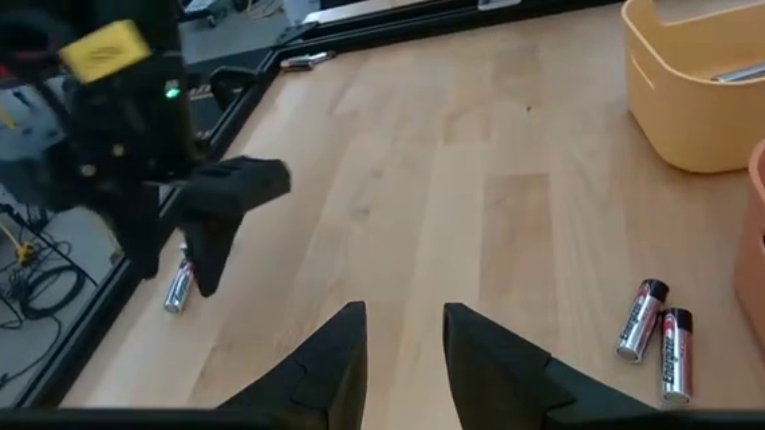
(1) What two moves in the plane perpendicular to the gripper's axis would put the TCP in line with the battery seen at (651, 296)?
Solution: right: 143 millimetres; down: 52 millimetres
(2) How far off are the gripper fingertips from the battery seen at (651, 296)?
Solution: 192 millimetres
